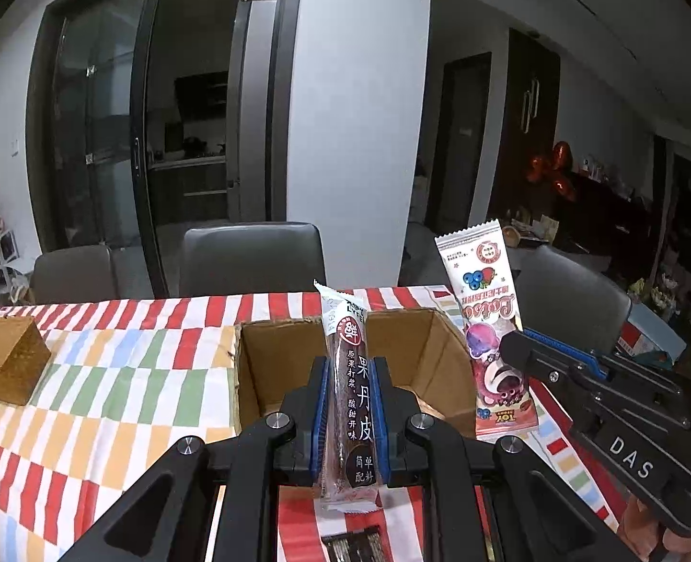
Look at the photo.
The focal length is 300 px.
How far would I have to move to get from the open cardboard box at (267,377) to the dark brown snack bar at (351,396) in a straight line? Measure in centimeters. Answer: 26.4
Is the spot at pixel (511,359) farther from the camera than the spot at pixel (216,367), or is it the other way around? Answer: spot at pixel (216,367)
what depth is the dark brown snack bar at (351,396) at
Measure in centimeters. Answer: 10.8
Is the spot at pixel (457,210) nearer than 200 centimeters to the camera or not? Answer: Nope.
